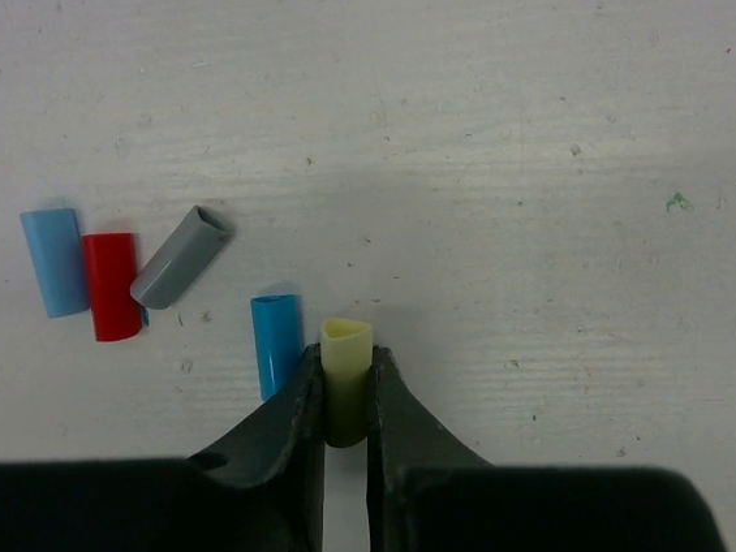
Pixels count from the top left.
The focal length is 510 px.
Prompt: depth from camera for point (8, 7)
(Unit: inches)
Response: 5.6 in

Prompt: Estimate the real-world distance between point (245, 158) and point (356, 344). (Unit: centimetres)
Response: 6.4 cm

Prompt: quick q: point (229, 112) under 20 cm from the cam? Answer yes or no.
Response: Yes

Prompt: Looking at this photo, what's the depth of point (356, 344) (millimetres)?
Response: 121 mm

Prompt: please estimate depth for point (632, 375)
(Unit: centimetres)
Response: 14.8 cm

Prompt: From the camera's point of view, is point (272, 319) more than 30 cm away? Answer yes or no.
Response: No

